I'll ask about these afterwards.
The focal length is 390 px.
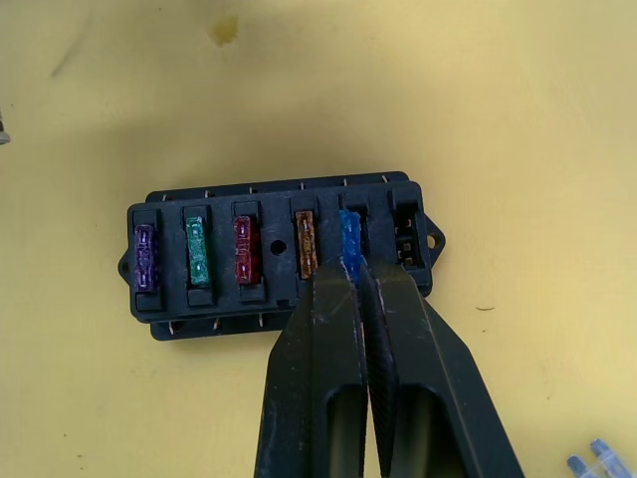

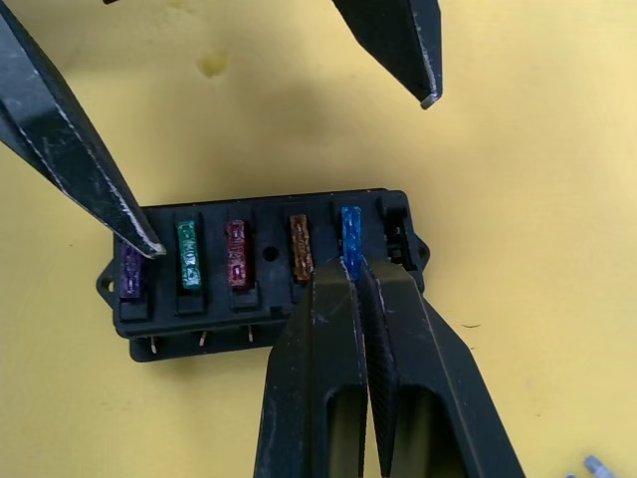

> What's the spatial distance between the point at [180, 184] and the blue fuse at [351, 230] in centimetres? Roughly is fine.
7 cm
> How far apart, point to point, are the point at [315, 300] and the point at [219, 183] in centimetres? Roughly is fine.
8 cm
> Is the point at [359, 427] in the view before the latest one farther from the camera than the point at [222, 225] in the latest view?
no
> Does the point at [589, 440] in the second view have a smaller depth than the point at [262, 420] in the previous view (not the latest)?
no
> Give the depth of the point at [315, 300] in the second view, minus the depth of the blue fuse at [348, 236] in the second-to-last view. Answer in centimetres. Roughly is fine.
-3 cm
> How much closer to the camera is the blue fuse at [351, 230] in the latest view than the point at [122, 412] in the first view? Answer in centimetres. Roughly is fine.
3 cm
